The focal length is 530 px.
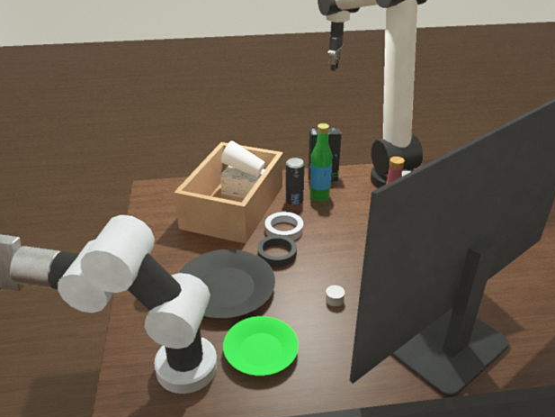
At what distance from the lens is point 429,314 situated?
3.176 ft

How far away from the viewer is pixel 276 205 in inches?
61.06

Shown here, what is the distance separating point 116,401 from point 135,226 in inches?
13.82

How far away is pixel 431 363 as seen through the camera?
3.511ft

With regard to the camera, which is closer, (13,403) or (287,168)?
(287,168)

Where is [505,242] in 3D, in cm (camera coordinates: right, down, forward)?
(45.2, 6.8, 105.9)

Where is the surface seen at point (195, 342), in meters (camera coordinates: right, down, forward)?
(-0.154, 0.252, 0.995)

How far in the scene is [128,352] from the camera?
110.3 centimetres

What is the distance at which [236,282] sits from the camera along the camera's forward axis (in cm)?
127.4

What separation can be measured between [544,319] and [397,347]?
45.4cm

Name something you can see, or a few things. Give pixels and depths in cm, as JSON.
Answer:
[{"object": "cup", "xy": [242, 159], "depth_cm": 151.8}, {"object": "plate", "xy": [261, 345], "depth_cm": 111.5}]

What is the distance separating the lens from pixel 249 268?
1.308m

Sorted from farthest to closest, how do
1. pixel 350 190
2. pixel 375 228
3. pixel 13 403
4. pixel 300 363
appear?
pixel 13 403 > pixel 350 190 > pixel 300 363 > pixel 375 228

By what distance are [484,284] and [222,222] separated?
666 mm

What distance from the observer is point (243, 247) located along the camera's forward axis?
1391 millimetres

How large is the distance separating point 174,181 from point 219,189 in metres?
0.156

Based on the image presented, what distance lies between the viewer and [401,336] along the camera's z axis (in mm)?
928
